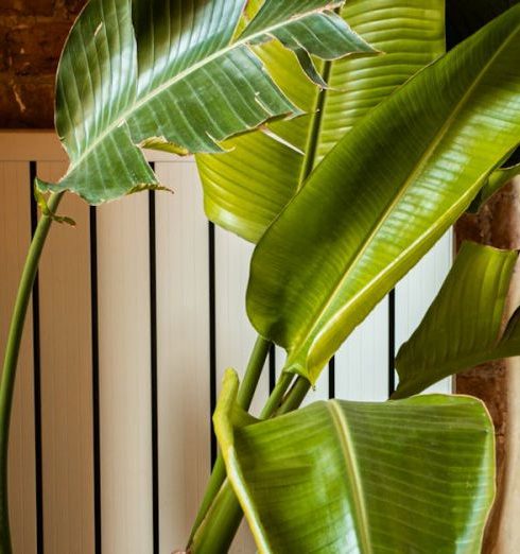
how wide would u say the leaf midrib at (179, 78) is From the image, the width of the leaf midrib at (179, 78) is estimated at 7 millimetres.
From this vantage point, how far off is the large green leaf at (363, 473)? The range from the camera to the large green leaf at (363, 473) is 1024 millimetres.
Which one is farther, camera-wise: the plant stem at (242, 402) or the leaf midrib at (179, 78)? From the camera's viewpoint, the farther of the plant stem at (242, 402) and the leaf midrib at (179, 78) is the plant stem.
